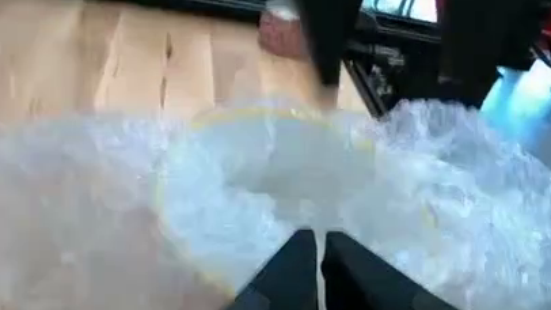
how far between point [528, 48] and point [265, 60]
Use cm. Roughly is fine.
Estimated: 33 centimeters.
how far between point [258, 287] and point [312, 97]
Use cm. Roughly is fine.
Estimated: 31 centimeters.
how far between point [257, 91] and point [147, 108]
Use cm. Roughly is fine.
Estimated: 9 centimeters.
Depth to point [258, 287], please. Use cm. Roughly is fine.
Point [258, 287] sits about 7 centimeters away.
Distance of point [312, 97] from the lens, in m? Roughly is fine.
Roughly 0.37 meters.
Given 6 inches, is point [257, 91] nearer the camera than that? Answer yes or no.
no
